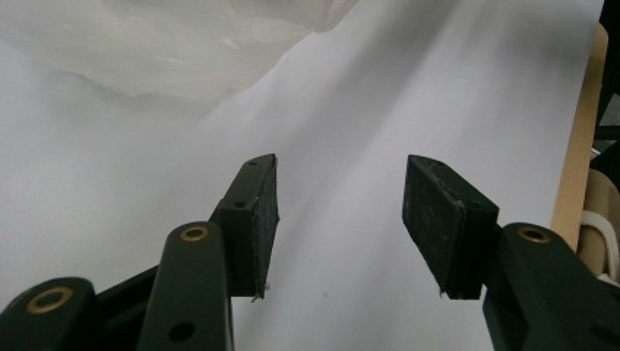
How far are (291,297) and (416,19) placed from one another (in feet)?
0.75

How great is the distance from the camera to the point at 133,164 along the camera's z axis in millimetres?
157

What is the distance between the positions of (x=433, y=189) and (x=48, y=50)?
179 mm

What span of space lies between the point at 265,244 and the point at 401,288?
10.3 cm

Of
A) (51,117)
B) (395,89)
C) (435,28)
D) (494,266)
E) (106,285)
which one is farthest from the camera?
(435,28)

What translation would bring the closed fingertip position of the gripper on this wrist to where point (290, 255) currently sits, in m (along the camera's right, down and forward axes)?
(-0.019, 0.037, 0.044)

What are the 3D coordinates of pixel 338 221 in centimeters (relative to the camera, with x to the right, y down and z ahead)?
(1.5, 2.4, 16.8)

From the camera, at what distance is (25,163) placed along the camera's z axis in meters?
0.15

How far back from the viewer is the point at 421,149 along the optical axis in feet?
0.66

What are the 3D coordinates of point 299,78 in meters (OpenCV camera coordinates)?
(-0.007, -0.062, 0.201)

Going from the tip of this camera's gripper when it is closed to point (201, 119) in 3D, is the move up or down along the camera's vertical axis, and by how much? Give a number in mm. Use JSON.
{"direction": "up", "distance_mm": 33}

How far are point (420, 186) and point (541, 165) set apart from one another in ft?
0.59

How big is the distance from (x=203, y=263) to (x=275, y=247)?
0.313 feet

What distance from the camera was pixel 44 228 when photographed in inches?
5.41

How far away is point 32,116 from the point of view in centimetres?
15.6

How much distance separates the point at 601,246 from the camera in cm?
20.6

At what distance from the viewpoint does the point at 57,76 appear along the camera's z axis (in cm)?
16.7

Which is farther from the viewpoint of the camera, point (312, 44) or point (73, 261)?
point (312, 44)

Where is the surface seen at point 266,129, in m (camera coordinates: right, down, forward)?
(-0.025, -0.026, 0.181)

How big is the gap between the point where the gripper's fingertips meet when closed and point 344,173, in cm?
7.0

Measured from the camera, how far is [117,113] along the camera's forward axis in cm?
16.6

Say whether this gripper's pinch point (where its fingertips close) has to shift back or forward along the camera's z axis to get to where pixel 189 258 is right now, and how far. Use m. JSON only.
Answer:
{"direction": "back", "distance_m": 0.048}

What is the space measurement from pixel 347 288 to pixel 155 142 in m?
0.12

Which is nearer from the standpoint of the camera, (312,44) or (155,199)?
(155,199)

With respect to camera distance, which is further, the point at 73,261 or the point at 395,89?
the point at 395,89

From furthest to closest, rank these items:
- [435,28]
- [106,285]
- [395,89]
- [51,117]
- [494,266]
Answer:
[435,28], [395,89], [51,117], [106,285], [494,266]

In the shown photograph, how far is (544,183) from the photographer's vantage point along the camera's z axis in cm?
21.0
